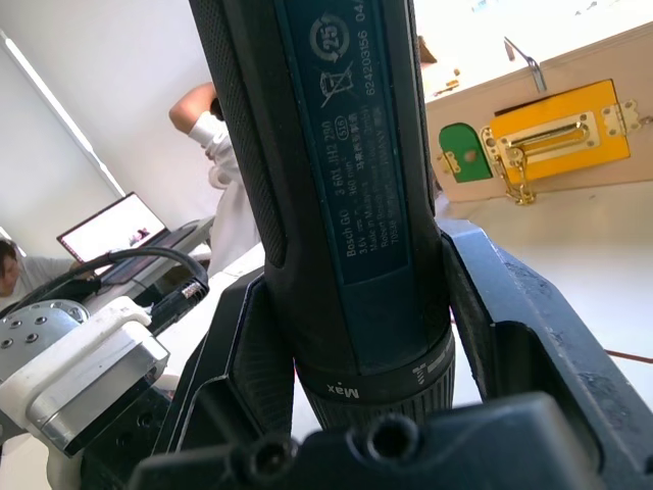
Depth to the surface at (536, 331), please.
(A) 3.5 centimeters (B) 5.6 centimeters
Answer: B
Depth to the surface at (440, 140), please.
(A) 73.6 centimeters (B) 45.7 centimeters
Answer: B
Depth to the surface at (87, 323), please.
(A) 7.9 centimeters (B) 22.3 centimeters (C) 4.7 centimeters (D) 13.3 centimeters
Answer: D
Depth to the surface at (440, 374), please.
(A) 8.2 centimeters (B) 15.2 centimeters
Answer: A
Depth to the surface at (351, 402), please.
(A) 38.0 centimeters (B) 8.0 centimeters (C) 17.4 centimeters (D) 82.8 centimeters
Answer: B
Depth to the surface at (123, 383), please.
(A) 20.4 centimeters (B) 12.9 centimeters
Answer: B
